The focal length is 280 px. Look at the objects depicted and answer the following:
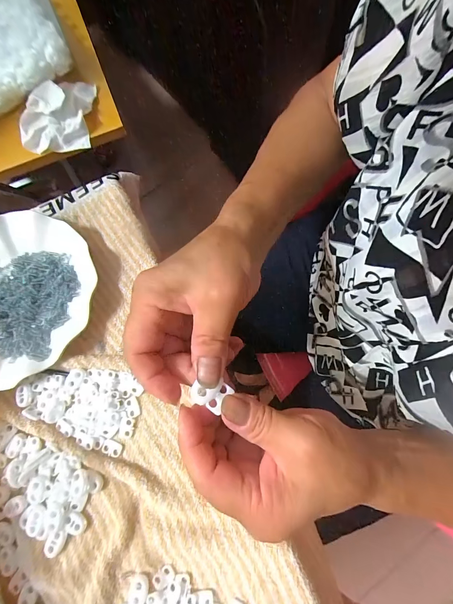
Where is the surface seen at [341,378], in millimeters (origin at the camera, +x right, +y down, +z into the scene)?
(133, 88, 322)

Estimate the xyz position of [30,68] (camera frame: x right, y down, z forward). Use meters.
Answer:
(-0.260, -0.309, 0.369)

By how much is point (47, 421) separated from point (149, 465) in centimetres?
10.8

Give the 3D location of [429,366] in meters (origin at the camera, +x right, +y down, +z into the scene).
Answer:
(0.133, 0.042, 0.183)

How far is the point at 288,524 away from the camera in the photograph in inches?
5.72

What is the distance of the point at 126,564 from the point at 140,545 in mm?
19

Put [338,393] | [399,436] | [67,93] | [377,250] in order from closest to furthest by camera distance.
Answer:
[377,250]
[399,436]
[338,393]
[67,93]

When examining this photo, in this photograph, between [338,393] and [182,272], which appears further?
[338,393]

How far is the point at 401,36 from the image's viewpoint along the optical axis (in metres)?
0.17

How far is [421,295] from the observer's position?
0.551 ft

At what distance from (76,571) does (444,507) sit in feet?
0.96

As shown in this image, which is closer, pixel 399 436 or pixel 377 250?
pixel 377 250

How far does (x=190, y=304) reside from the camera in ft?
0.54

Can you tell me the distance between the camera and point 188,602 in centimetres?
22.7

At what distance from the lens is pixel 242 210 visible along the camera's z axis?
0.627 ft

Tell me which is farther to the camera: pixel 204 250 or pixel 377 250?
pixel 377 250

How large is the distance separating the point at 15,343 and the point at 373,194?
0.35 metres

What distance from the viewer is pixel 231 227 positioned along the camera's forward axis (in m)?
0.18

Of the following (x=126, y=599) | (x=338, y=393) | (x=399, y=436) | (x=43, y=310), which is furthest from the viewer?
(x=338, y=393)

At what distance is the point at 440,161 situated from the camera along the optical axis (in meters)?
0.15

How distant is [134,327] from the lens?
0.16 meters

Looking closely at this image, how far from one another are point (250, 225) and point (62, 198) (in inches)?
11.08

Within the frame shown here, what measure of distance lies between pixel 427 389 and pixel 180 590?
253 mm
